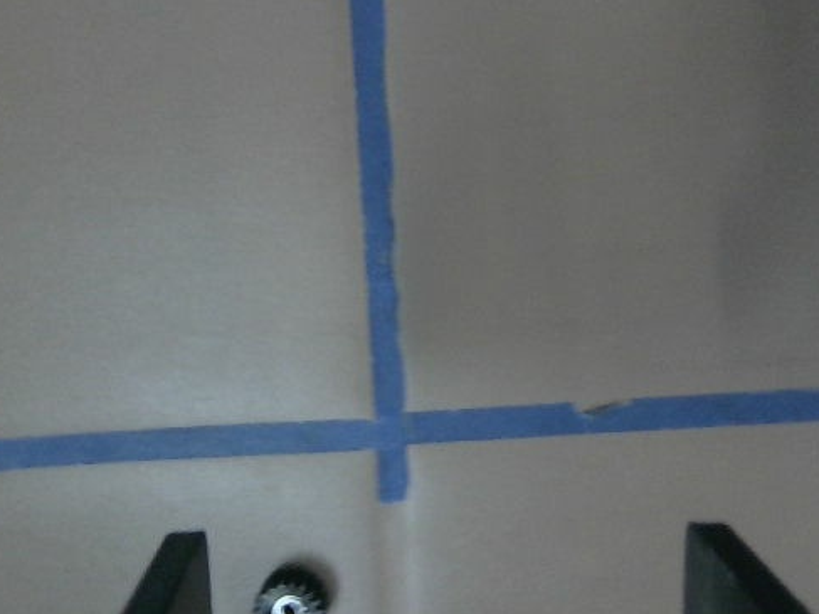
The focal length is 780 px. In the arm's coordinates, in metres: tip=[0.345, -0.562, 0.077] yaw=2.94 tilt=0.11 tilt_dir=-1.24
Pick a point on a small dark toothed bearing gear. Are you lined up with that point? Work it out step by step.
Small dark toothed bearing gear: at (291, 601)
Spot straight below the gripper: (438, 452)
Error right in the picture: about -0.046 m
Error up in the picture: about -0.047 m
Picture right, in the arm's axes = (cos(yaw), sin(yaw)) = (cos(2.94), sin(2.94)) = (-0.980, 0.200)
Picture up, in the arm's axes = (-sin(yaw), cos(yaw)) = (-0.200, -0.980)
Move = error right * picture right + error up * picture up = -0.046 * (-0.980, 0.200) + (-0.047) * (-0.200, -0.980) = (0.054, 0.037) m
New position = tip + move = (0.345, -0.562) + (0.054, 0.037) = (0.399, -0.525) m
Distance to move = sqrt(0.054^2 + 0.037^2) = 0.065 m
Lined up (within 0.02 m)? 0.065 >= 0.02, so no
